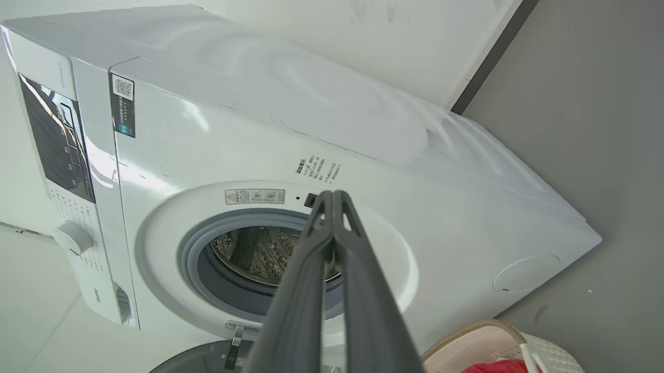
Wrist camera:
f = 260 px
Question: Compare pixel column 565, row 179 with pixel column 238, row 171: which one is closer to the camera?
(A) pixel column 238, row 171 (B) pixel column 565, row 179
Answer: A

Question: Depth-wise, which is further back, pixel column 471, row 149 or pixel column 489, row 260?
(A) pixel column 489, row 260 (B) pixel column 471, row 149
Answer: B

Question: Estimate the camera's range to pixel column 458, row 296.
(A) 48 inches (B) 30 inches (C) 18 inches
Answer: C

Question: I'd like the distance from the camera to pixel column 147, row 252.
(A) 53 inches (B) 16 inches (C) 30 inches
Answer: B

Question: So how far away from us is pixel column 289, row 140 in this picture?
(A) 42 inches (B) 11 inches (C) 21 inches (D) 81 inches
Answer: B

